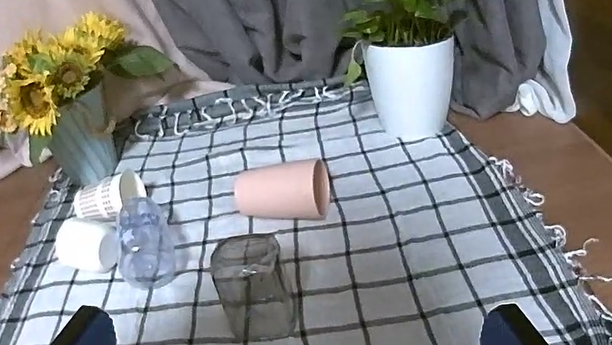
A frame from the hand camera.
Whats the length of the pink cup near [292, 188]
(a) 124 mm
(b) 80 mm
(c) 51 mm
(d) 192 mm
a
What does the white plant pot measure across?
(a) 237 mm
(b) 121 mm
b
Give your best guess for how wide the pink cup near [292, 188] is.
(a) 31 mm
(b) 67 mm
b
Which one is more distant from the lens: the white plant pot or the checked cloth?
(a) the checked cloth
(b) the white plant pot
b
